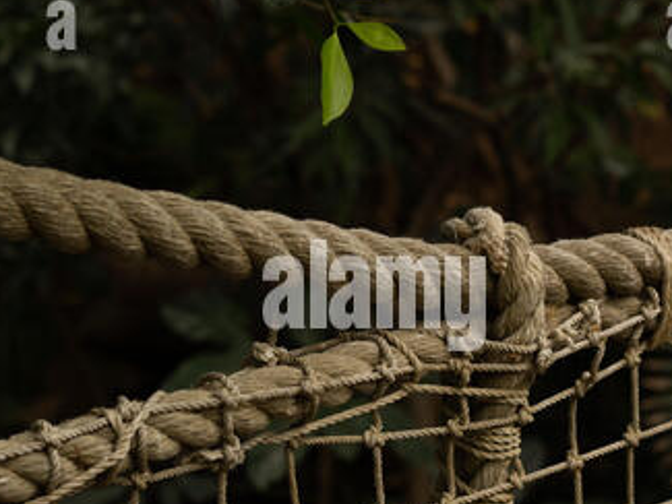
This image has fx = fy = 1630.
Operator: Report the depth value at the green leaf at (336, 79). A rough figure will do. Spell it out.
Robot: forty-two inches
Operator: Report the depth value at the rope loop at (666, 281). A rough figure will do. Spell it out.
Robot: fifty-one inches
Operator: Report the depth value at the rope knot at (507, 271). A rough figure will do. Spell it out.
Robot: forty-seven inches
